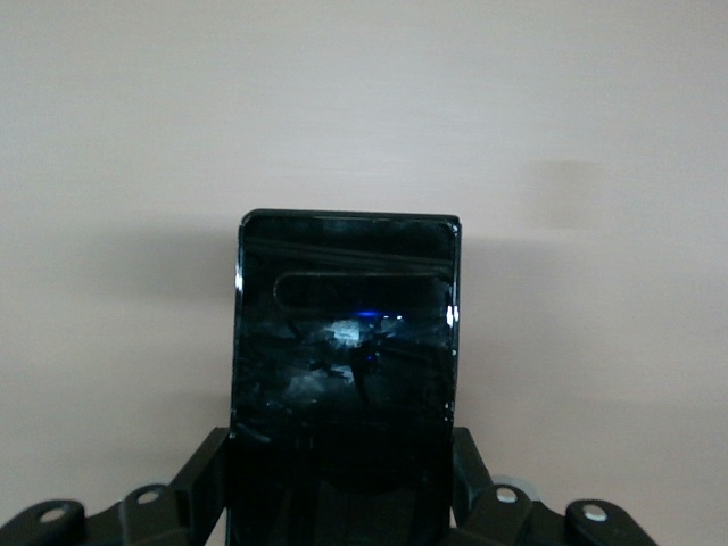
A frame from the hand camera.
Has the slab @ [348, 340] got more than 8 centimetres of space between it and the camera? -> yes
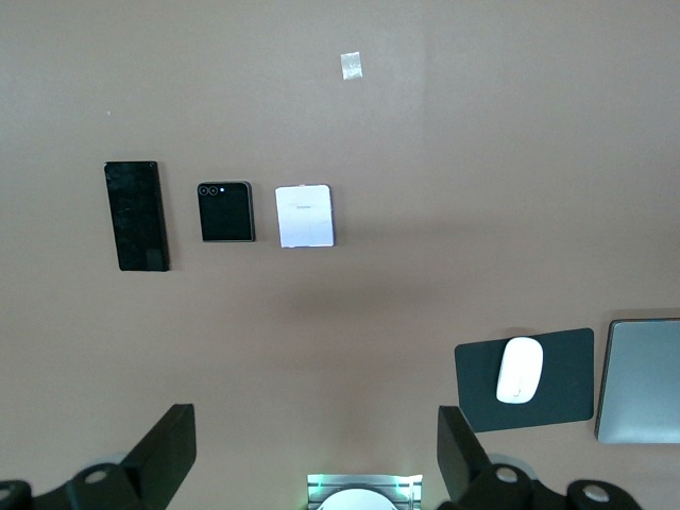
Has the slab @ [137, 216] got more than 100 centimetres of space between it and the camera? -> no
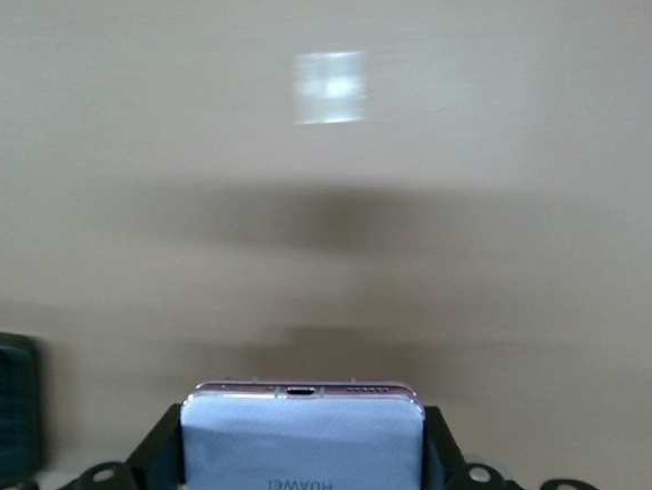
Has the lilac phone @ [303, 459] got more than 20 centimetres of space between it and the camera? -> no
